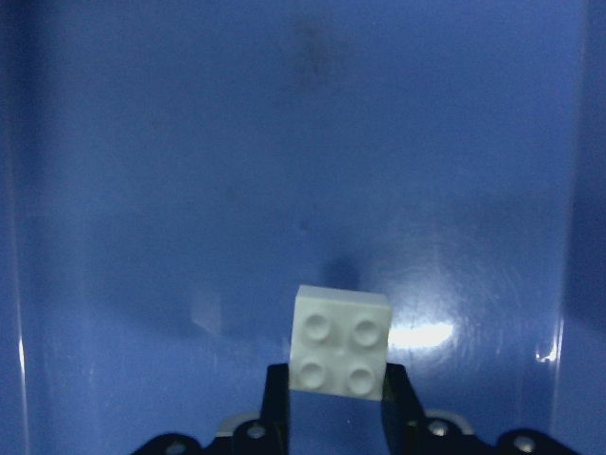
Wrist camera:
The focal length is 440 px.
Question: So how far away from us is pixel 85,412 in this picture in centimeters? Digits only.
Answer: 17.1

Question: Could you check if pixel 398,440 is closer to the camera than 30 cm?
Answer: Yes.

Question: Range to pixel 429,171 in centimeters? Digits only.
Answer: 16.8

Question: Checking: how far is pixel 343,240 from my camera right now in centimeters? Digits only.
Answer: 17.0

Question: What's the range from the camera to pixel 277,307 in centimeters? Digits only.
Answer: 17.2

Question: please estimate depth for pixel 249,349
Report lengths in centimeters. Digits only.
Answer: 17.3

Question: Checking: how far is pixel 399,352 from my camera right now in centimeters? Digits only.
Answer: 17.8

